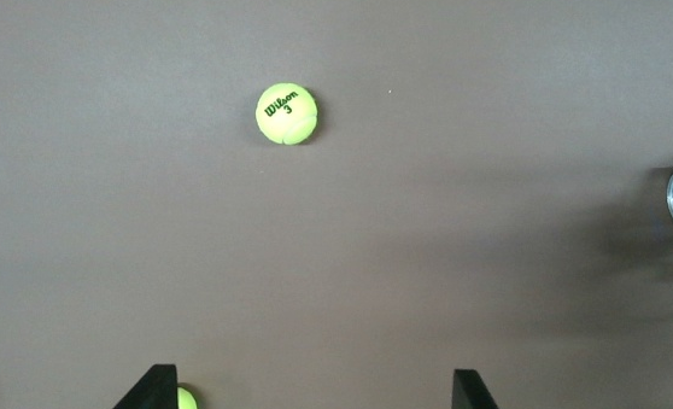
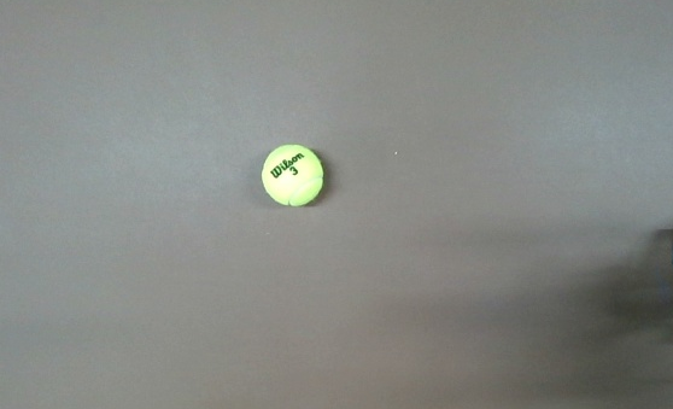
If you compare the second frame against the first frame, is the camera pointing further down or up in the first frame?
Down
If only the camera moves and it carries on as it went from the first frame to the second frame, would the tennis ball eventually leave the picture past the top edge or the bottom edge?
The bottom edge
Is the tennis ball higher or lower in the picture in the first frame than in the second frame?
Higher
